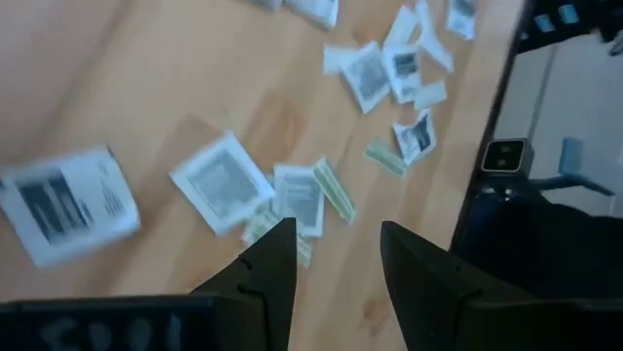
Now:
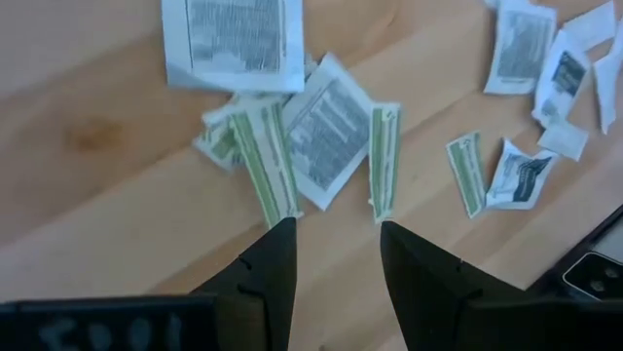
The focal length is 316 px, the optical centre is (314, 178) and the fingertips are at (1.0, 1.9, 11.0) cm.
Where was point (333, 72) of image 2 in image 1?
[282, 171]
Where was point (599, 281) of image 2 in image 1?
[501, 159]
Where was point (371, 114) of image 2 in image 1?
[313, 174]
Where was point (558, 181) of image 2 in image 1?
[442, 118]
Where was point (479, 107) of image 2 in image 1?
[366, 123]
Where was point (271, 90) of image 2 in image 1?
[260, 204]
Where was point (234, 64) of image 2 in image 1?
[238, 206]
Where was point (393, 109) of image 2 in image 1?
[322, 162]
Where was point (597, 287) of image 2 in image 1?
[501, 162]
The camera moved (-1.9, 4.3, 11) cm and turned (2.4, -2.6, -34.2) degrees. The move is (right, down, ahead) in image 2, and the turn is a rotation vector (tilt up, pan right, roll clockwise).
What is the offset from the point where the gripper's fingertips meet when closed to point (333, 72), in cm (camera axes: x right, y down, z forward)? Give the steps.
Match in image 1: (282, 171)
Lens distortion: small
Without the rotation = (282, 171) rotated by (-2.4, 2.6, 34.2) degrees = (301, 171)
Parallax in y = 171 - 72 = 99 px
Pixels from centre = 171 - 178 = -7 px
Depth = (focal length * move down - pixels from centre * move ahead) / parallax = (316 * 4.3 - (-7) * 11) / 99 = (1358.8 - (-77)) / 99 = 1435.8 / 99 = 14.5 cm
Right of the camera = (x - centre x) * depth / focal length = (333 - 314) * 14.5 / 316 = 0.9 cm
Down from the camera = (y - centre y) * depth / focal length = (72 - 178) * 14.5 / 316 = -4.9 cm
Offset = (right, down, depth) - fingertips = (0.9, -4.9, 14.5) - (1.0, 1.9, 11.0) = (-0.1, -6.8, 3.5) cm
Would closing now pinch that exact spot? no
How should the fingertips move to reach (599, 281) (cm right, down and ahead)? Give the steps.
Match in image 1: (501, 159)
Lens distortion: small
Without the rotation = (501, 159) rotated by (-2.4, 2.6, 34.2) degrees = (495, 287)
Parallax in x = 495 - 599 = -104 px
Pixels from centre = 495 - 314 = 181 px
Depth = (focal length * move right - pixels from centre * move ahead) / parallax = (316 * (-1.9) - 181 * 11) / (-104) = (-600.4 - 1991) / (-104) = -2591.4 / (-104) = 24.9 cm
Right of the camera: about 22.7 cm
Down from the camera: about 8.2 cm
Offset = (right, down, depth) - fingertips = (22.7, 8.2, 24.9) - (1.0, 1.9, 11.0) = (21.7, 6.3, 13.9) cm
Would closing now pinch that exact spot? no
